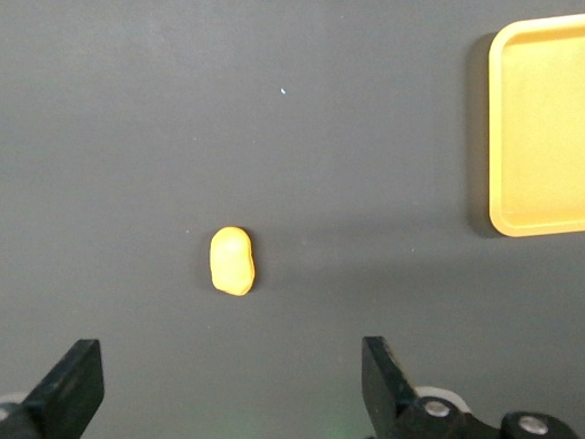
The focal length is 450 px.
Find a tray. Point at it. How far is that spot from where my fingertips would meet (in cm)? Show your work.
Where the fingertips would meet: at (233, 367), depth ≈ 16.4 cm
Tray: at (559, 67), depth ≈ 54.9 cm
Forward = object depth - fingertip depth = 54.9 - 16.4 = 38.5 cm
Right of the fingertips ≈ 38.0 cm
Down from the fingertips ≈ -22.5 cm
Straight-line distance = √(forward² + right² + down²) = √(38.5² + 38.0² + (-22.5)²) = 58.6 cm
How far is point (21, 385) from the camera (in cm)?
67.4
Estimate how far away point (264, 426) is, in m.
0.675
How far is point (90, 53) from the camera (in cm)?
56.8
